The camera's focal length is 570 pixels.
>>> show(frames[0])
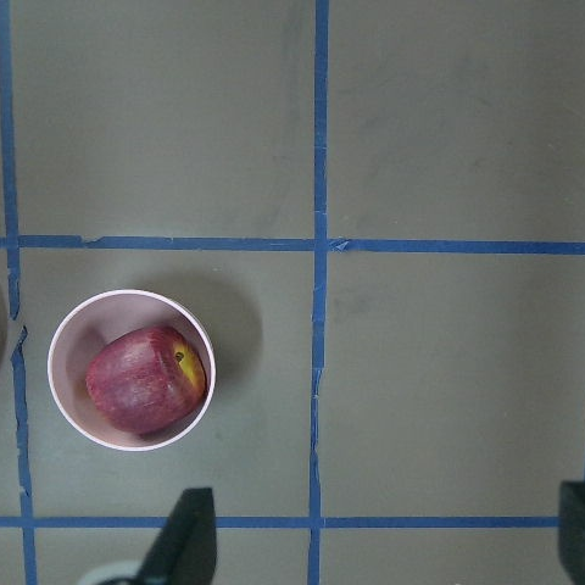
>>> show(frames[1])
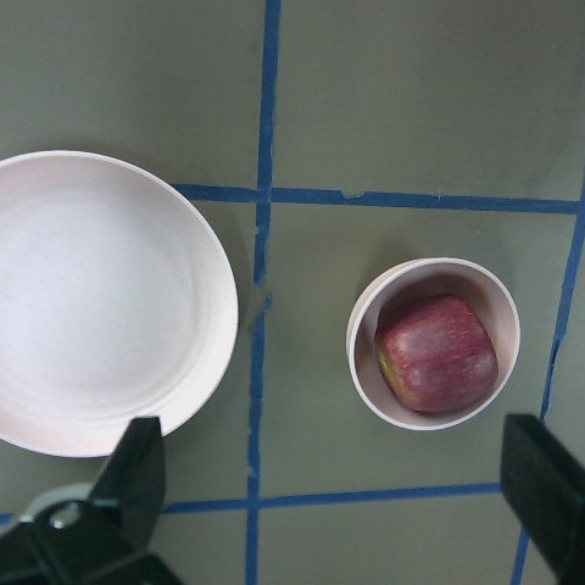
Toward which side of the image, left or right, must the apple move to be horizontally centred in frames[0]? Right
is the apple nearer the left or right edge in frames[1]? Right
